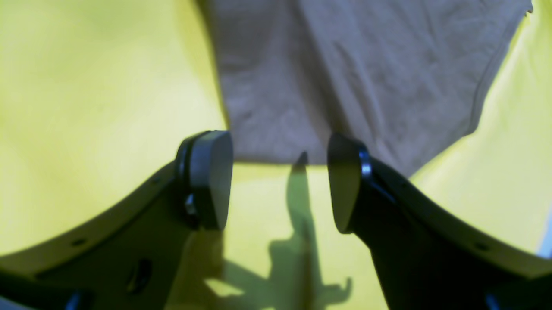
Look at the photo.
Input: Quick one: depth of the surface at (x=16, y=153)?
Output: About 9.6 centimeters from the camera.
Input: Tell which is farther away: the surface at (x=515, y=26) or the surface at (x=399, y=152).
Output: The surface at (x=515, y=26) is farther.
Input: From the camera's point of view, is the surface at (x=458, y=100) or the surface at (x=70, y=141) farther away?
Output: Farther: the surface at (x=458, y=100)
Input: Need depth of the surface at (x=547, y=49) from the camera.
Output: Roughly 26.8 centimeters from the viewpoint.
Input: How much distance separates the camera from the surface at (x=487, y=103)?
Output: Estimated at 21.6 centimeters.
Input: How far is the surface at (x=515, y=26) to the surface at (x=70, y=141)?
Output: Best guess: 38.8 centimeters.
